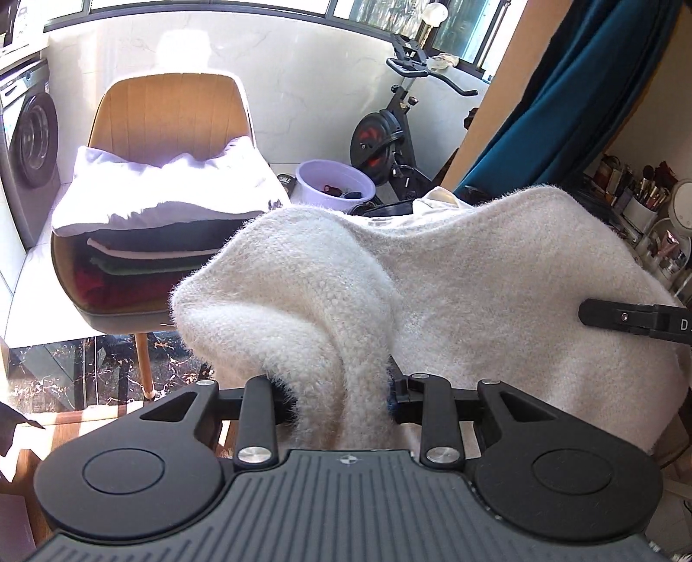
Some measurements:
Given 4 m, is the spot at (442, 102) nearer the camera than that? Yes.
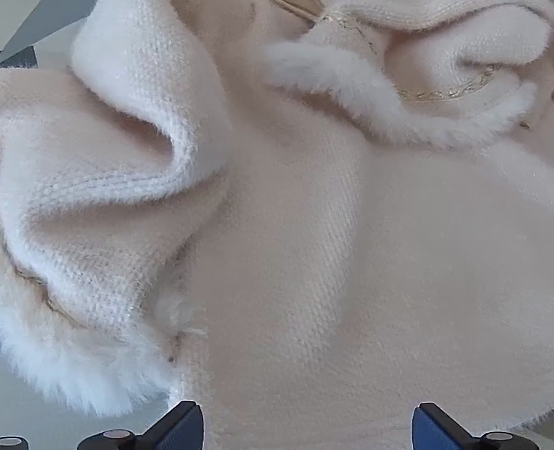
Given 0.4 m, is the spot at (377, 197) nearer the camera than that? Yes.
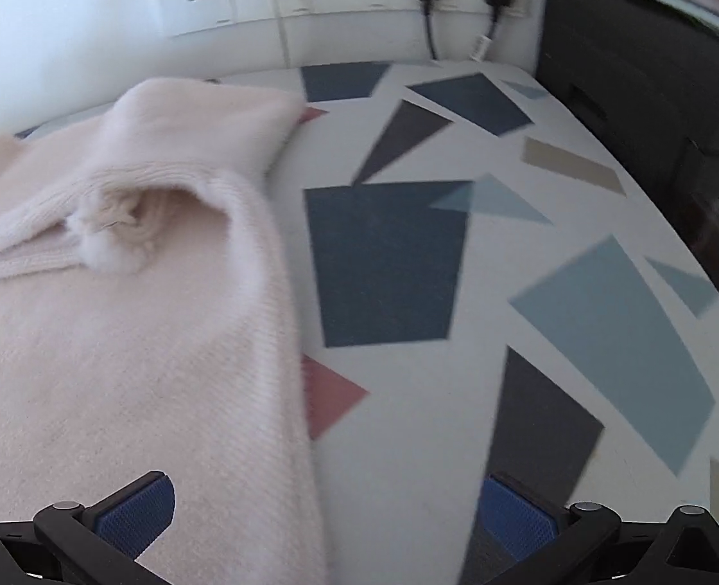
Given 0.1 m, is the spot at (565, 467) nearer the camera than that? No.
